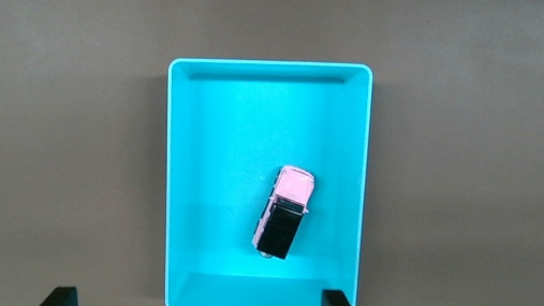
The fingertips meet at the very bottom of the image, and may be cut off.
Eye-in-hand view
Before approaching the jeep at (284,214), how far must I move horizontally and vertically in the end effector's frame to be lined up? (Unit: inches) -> right by 3.4 in / down by 3.0 in
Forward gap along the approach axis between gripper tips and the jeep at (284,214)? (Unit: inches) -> 15.4 in
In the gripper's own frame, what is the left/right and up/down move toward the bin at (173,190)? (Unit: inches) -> left by 2.3 in / down by 1.5 in
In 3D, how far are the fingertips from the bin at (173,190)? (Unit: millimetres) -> 373 mm
